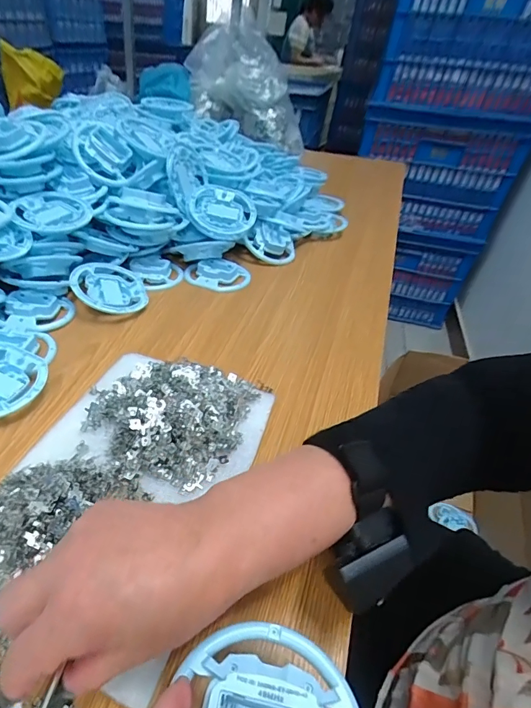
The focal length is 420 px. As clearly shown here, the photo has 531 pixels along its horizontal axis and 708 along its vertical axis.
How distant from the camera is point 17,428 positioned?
37.4cm

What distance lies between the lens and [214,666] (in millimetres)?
203

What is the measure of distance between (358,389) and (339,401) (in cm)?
3.7

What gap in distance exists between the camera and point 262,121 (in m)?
1.229

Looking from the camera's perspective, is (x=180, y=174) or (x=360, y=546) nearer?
(x=360, y=546)

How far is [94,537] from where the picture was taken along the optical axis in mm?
193

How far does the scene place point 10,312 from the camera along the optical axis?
52.0 centimetres

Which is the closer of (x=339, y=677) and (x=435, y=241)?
(x=339, y=677)

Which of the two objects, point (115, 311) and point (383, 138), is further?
point (383, 138)

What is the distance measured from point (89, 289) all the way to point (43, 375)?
0.196 m

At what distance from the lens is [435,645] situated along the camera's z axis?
1.075 ft

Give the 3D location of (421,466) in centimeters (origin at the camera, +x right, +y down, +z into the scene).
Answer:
(12.7, 9.8, 35.6)

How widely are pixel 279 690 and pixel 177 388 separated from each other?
25.6 cm

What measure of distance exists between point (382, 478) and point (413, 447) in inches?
4.24

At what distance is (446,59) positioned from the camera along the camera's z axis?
4.645 ft

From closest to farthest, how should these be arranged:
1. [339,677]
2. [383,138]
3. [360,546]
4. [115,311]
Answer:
[339,677] < [360,546] < [115,311] < [383,138]

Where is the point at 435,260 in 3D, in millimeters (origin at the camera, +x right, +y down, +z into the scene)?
(708, -369, 1986)

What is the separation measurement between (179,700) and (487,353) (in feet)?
7.715

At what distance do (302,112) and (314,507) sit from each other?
70.25 inches

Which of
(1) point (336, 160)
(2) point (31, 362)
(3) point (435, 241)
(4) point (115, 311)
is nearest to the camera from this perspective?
(2) point (31, 362)

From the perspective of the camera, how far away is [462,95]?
1.528 m

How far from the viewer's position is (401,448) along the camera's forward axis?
0.361 meters

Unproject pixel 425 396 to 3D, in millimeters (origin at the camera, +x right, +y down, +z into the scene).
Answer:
(127, 39, 356)
